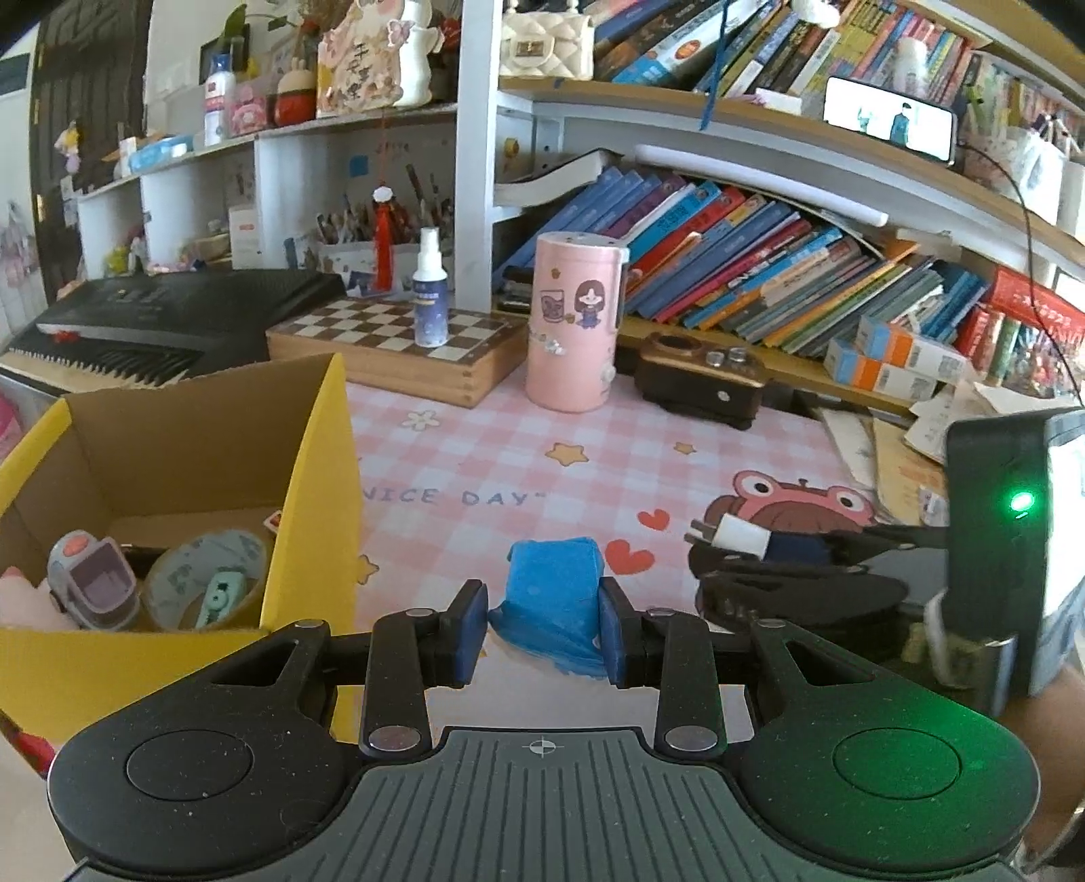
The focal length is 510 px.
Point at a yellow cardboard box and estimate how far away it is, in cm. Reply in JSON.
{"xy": [141, 467], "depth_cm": 29.1}
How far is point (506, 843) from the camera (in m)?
0.04
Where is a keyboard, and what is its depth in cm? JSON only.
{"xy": [133, 332], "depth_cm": 57.3}
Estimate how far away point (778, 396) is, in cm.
57.7
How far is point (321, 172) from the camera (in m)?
0.74
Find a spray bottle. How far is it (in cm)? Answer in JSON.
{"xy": [431, 280], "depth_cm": 44.3}
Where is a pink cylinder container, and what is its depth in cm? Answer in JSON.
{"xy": [578, 292], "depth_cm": 41.9}
